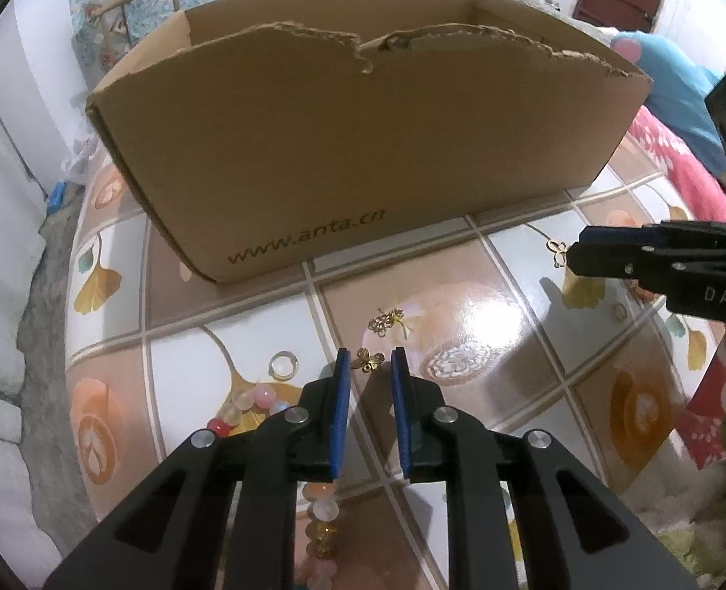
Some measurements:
Q1. What's the distance to the spot at pixel (587, 126) from the camera position, in millimeters?
A1. 124 mm

Q2. What's the distance to the spot at pixel (487, 115) from the camera position, in millimeters?
A2. 103 mm

Q3. What's the distance to the spot at pixel (437, 378) from the camera position, in millimeters?
A3. 130 mm

Q4. What's the distance to the spot at pixel (173, 189) from the camera position, in millimeters?
A4. 87 mm

Q5. What's the distance to the spot at pixel (539, 199) from the camera position, in millimeters?
A5. 183 mm

Q6. What's the distance to the spot at pixel (555, 91) from the camera position, in millimeters?
A6. 96 mm

